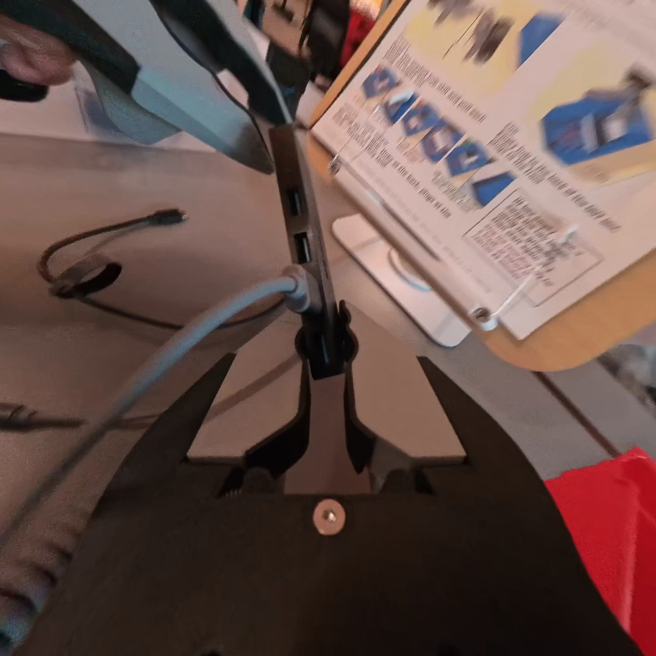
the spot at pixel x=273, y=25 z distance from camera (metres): 4.050
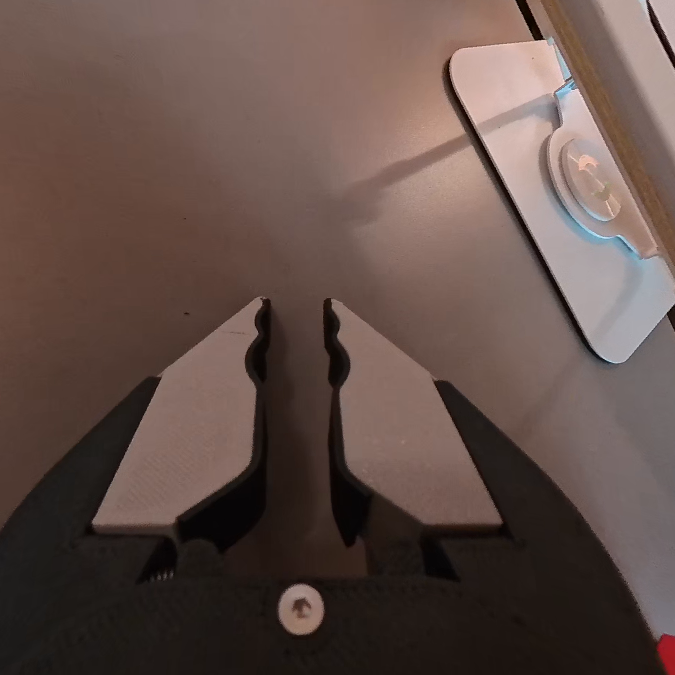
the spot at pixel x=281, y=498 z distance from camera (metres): 0.139
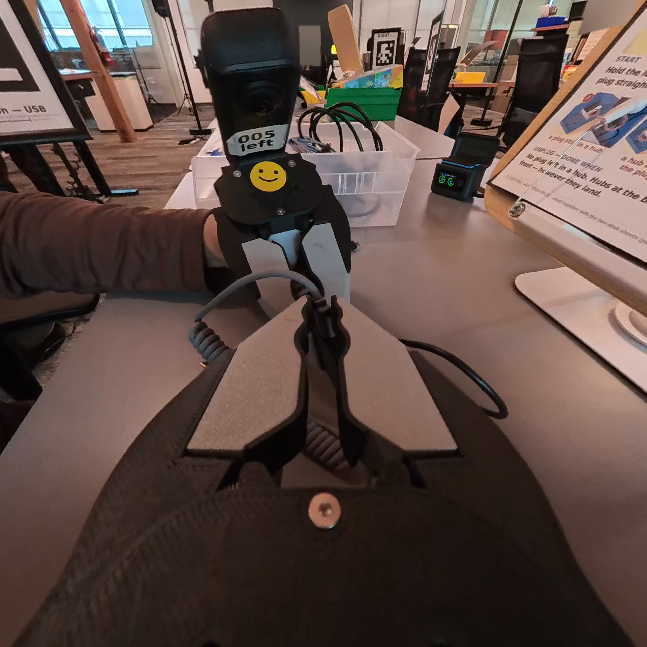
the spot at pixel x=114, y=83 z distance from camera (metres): 4.076
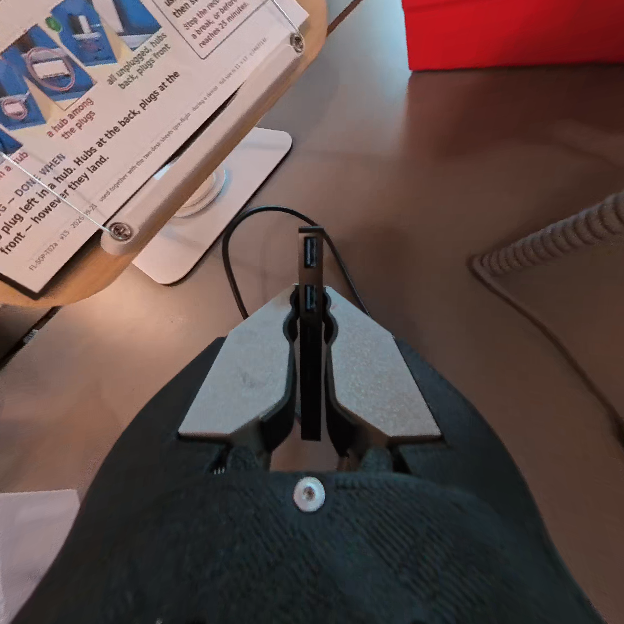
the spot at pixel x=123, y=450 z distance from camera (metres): 0.061
